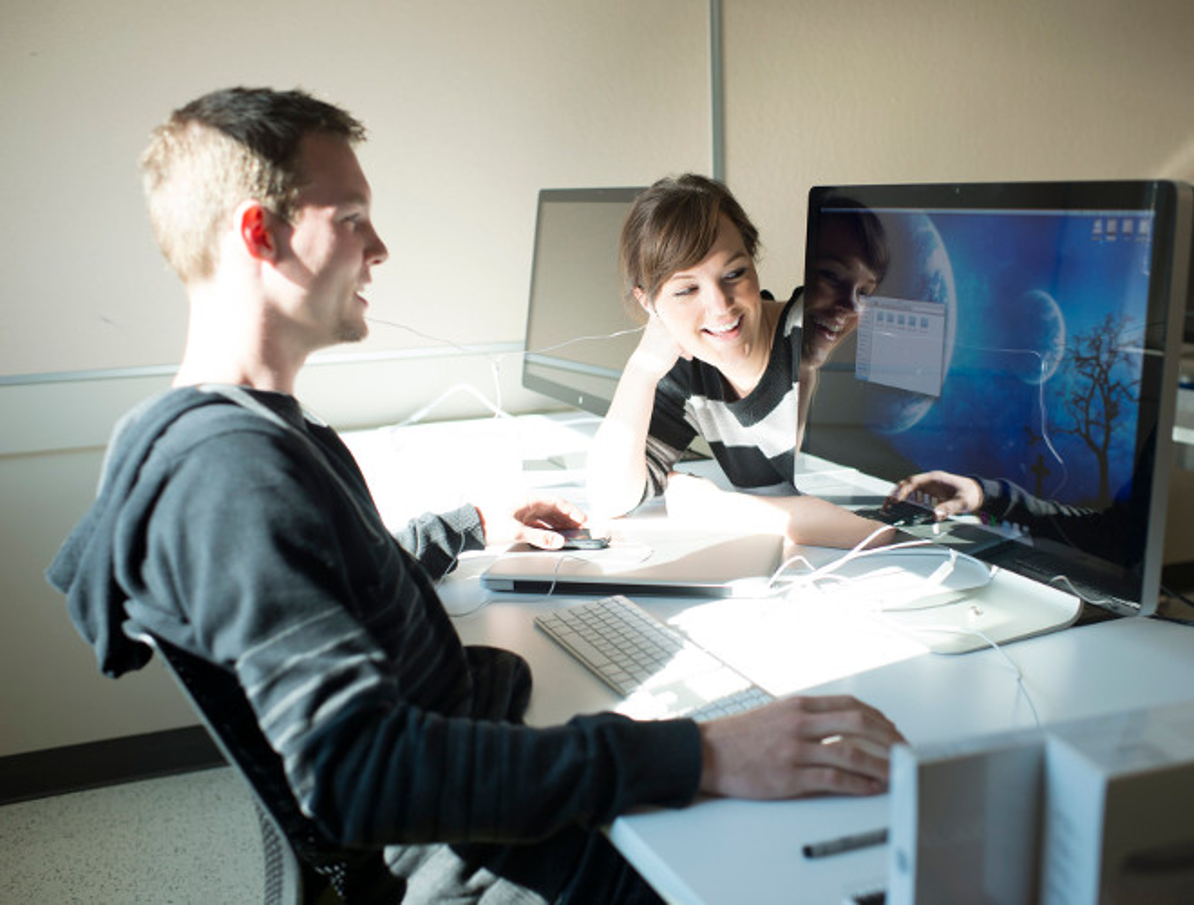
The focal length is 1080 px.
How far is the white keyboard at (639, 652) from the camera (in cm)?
113.3
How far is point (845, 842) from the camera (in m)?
0.81
